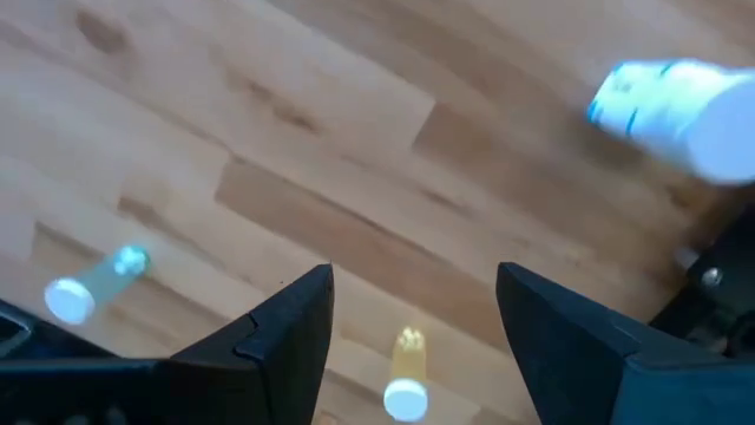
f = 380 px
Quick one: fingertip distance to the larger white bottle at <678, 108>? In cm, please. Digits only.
12.4

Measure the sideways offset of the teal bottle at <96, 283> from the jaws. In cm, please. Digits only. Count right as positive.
-19.4

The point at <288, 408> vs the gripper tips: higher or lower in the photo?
lower

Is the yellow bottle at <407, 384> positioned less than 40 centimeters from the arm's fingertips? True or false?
true

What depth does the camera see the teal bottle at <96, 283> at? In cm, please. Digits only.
24.1

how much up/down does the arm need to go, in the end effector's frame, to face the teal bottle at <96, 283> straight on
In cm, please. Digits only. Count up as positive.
-7.0

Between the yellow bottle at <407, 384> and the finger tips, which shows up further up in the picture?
the finger tips

